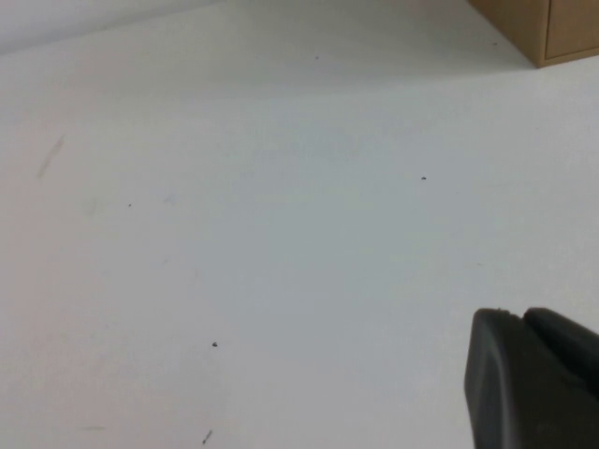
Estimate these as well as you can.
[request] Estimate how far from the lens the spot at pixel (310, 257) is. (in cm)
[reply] 32.4 centimetres
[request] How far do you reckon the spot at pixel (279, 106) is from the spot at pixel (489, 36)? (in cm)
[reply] 18.8 centimetres
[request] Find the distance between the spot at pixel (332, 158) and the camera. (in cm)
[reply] 39.4 centimetres
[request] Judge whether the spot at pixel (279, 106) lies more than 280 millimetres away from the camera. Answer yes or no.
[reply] Yes
